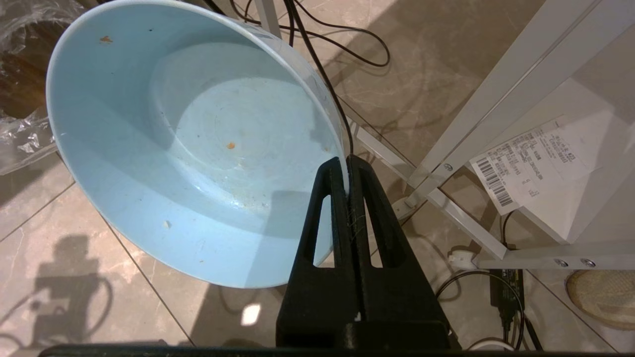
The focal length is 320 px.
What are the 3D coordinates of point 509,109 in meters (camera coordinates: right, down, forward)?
(0.164, -0.061, 0.266)

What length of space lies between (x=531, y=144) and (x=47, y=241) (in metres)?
0.982

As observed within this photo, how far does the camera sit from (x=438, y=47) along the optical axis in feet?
2.651

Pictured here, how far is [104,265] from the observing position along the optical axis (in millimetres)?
707

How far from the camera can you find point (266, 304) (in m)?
0.660

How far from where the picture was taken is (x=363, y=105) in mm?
777

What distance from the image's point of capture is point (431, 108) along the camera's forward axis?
763 mm

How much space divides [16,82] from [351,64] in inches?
26.47

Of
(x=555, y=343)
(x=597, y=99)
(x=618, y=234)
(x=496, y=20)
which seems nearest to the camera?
(x=618, y=234)

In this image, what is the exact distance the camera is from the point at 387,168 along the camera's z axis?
0.727 metres

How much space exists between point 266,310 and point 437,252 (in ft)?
1.247

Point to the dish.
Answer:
[198,149]

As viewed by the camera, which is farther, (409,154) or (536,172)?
(409,154)

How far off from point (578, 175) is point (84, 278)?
3.059 feet

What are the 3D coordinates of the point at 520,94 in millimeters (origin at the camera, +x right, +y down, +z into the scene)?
(162, -68, 247)

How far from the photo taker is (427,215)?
69.2 cm

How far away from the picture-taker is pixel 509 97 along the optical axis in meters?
0.256

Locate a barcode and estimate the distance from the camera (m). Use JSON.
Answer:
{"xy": [495, 182], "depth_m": 0.408}

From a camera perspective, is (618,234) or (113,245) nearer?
(618,234)
